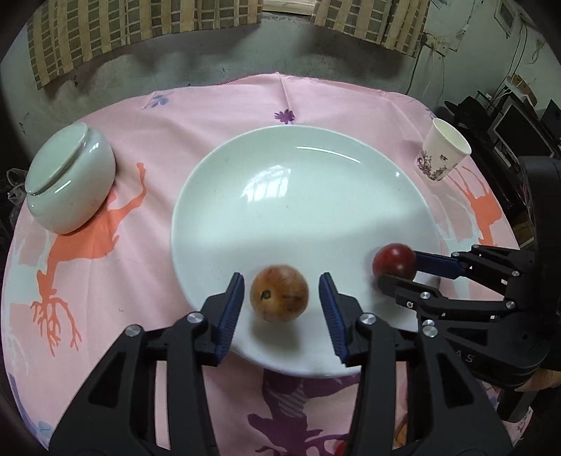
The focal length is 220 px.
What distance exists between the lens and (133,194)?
201 millimetres

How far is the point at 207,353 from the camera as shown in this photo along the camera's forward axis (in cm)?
6.2

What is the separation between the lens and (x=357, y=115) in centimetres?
31.2

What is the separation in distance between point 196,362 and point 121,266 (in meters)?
0.15

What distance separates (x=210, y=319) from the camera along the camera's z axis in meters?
0.08

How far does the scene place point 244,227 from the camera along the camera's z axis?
195mm

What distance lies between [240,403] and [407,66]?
3.990 ft

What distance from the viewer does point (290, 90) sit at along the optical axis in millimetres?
325

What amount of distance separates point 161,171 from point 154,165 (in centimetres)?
1.5

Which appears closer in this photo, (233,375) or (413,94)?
(233,375)

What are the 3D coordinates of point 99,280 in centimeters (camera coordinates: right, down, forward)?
(-17.5, 5.5, 14.7)

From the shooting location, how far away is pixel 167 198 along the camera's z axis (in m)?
0.20

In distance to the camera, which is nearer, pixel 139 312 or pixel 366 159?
pixel 139 312

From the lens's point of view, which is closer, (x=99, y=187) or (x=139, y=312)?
(x=139, y=312)

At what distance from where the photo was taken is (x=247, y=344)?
12.5cm

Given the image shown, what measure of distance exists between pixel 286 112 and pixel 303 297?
0.862 feet

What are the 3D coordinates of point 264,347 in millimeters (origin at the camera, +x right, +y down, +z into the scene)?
(-11, 85, 131)

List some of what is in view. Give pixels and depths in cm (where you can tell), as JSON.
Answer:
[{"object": "curtain", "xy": [105, 27]}, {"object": "pink tablecloth", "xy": [196, 131], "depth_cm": 24.3}]
